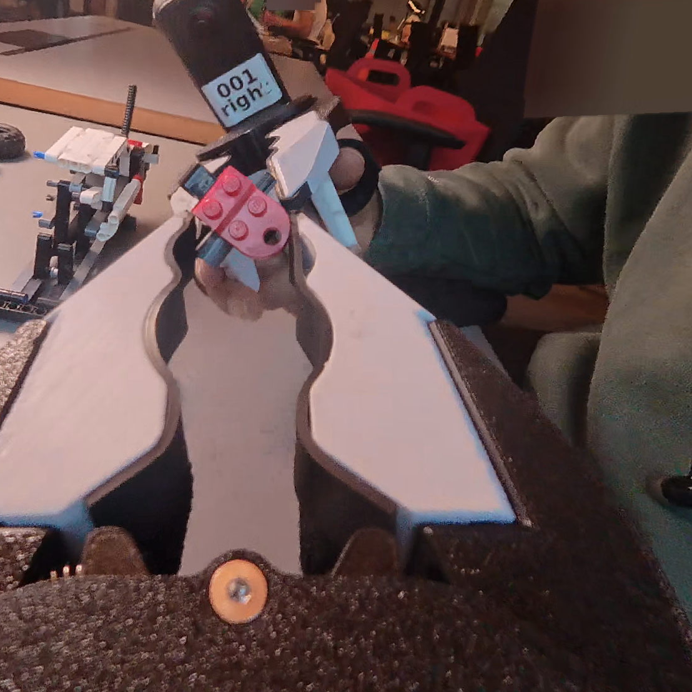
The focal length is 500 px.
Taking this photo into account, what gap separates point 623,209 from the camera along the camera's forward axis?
0.351 m

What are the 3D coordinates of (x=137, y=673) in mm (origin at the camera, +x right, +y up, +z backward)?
(-20, -30, -48)

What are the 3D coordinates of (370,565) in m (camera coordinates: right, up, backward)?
(0.002, -0.024, -0.064)

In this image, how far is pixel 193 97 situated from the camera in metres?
0.732

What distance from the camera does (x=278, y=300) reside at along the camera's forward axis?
0.261 metres

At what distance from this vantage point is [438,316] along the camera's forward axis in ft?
1.311

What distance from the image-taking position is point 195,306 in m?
0.344

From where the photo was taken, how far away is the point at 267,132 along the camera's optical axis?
0.244 m

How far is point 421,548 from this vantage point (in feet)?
0.232

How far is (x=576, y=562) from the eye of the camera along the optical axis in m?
0.069

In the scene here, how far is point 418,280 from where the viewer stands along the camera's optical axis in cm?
41.8

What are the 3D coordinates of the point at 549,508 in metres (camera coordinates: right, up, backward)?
(0.024, -0.019, -0.074)
